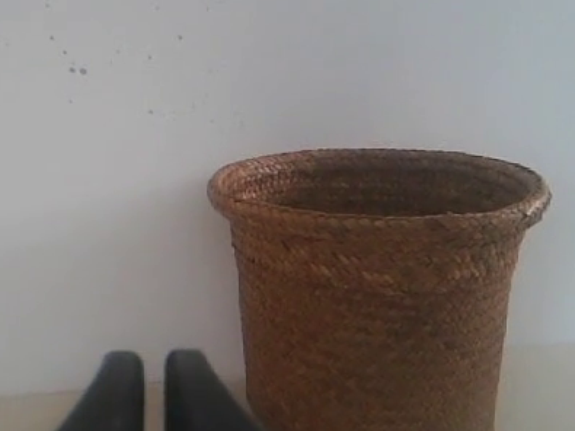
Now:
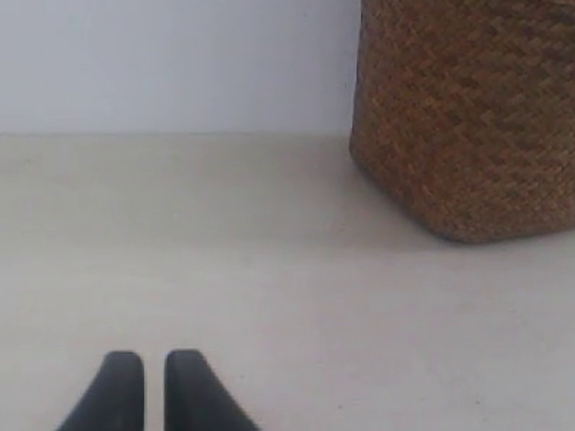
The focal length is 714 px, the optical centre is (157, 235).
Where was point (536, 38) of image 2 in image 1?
[377, 321]
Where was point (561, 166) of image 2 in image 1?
[422, 421]
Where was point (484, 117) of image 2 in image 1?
[349, 383]
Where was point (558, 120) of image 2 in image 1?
[410, 383]
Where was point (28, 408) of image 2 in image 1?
out of view
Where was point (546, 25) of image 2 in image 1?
[383, 311]
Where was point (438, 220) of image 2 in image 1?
out of view
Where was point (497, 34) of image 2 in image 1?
[346, 317]
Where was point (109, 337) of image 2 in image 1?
out of view
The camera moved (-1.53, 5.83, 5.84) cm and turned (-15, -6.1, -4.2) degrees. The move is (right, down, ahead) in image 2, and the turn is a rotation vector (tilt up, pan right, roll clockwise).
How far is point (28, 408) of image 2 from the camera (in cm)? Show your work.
In image 1: out of view, so can't triangulate
Depth by eye ≈ 37.2 cm
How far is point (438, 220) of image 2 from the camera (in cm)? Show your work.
In image 1: out of view, so can't triangulate
Depth by eye ≈ 51.3 cm
